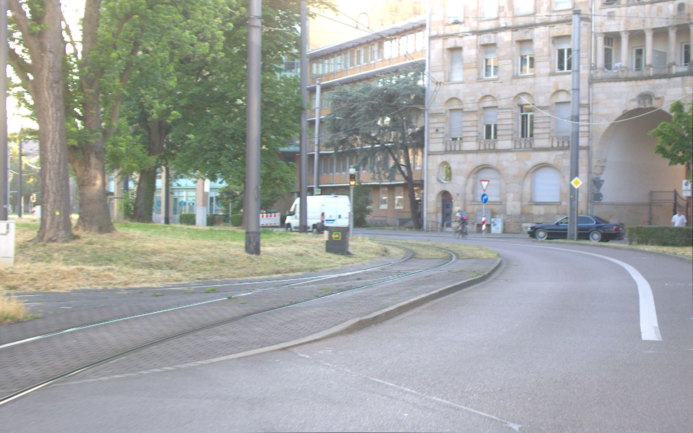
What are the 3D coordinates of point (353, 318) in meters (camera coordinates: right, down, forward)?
(0.14, 1.49, 17.48)

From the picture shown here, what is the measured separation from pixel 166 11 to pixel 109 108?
3.79 m

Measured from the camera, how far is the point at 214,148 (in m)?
57.3

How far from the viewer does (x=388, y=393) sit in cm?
1089

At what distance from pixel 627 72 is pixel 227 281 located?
55652 millimetres

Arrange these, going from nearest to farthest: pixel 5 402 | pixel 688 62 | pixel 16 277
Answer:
pixel 5 402, pixel 16 277, pixel 688 62

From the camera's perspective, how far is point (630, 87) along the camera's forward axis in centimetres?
7616

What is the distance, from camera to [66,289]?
22462 millimetres

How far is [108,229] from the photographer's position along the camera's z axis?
35772 mm

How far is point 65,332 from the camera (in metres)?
15.4

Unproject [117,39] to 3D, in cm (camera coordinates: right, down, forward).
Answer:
(-639, -483, 3481)

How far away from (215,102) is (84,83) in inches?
945

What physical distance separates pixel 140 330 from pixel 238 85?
42.2 m

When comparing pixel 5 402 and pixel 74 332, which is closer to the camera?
pixel 5 402

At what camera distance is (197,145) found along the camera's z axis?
184 feet

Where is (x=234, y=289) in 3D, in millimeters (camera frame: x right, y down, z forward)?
(-2160, 1510, 24342)

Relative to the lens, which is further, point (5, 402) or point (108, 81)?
point (108, 81)

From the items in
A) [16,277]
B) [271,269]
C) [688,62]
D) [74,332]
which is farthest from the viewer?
[688,62]

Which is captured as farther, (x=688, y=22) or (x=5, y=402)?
(x=688, y=22)

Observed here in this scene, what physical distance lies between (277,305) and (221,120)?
3807cm

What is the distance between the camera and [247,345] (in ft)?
46.5

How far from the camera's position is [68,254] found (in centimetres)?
2737

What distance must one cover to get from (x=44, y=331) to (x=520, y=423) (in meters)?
7.91
